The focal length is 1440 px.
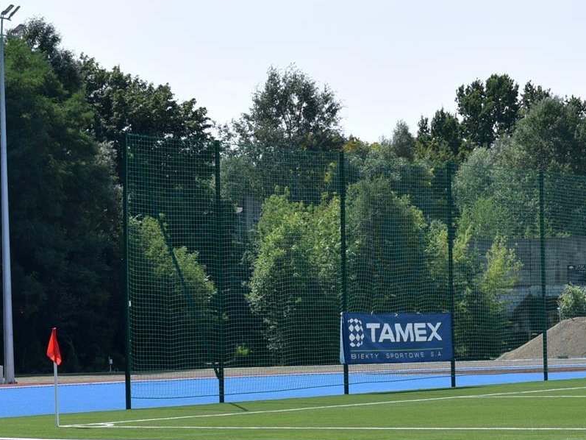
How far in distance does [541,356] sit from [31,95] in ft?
79.8

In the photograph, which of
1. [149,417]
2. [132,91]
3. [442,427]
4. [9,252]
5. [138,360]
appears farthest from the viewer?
[132,91]

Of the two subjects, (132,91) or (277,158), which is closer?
(277,158)

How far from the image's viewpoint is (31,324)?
50320 mm

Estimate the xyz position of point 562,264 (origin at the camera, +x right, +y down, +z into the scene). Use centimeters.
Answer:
(598, 99, 3153)

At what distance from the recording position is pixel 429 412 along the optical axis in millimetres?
20133

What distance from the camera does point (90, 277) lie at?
166ft

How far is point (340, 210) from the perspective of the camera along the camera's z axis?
89.8 ft

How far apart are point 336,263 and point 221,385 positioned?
14.3ft

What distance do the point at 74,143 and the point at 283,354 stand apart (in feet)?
88.9

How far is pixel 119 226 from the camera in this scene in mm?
55515

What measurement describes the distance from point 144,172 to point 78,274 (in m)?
26.9

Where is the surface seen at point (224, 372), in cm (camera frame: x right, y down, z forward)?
(-118, 264, 2502)

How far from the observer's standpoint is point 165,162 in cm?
2431

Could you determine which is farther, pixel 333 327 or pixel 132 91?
pixel 132 91

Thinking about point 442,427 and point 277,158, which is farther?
point 277,158

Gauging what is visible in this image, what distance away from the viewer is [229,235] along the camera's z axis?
25.7m

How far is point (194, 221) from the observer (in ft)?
81.2

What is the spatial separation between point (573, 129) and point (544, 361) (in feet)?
140

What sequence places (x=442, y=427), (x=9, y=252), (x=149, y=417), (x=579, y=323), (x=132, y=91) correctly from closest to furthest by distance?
(x=442, y=427) < (x=149, y=417) < (x=579, y=323) < (x=9, y=252) < (x=132, y=91)

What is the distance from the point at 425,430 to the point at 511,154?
185ft

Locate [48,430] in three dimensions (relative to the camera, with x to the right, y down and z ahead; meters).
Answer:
(-3.09, 2.67, 18.46)

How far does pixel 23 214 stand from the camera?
163 feet
